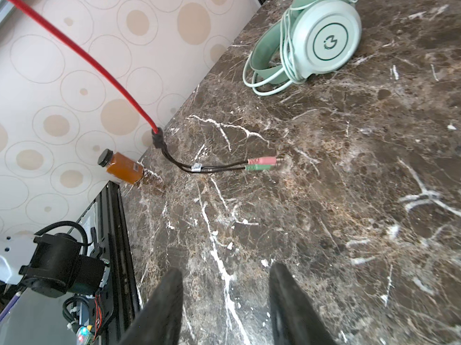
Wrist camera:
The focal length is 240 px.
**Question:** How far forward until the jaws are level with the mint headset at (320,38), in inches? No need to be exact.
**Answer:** 12 inches

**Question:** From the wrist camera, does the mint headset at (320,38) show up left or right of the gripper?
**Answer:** right

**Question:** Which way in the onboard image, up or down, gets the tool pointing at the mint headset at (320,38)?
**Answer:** up

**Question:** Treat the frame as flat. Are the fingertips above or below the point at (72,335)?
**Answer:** above

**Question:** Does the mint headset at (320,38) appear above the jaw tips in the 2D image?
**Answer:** yes

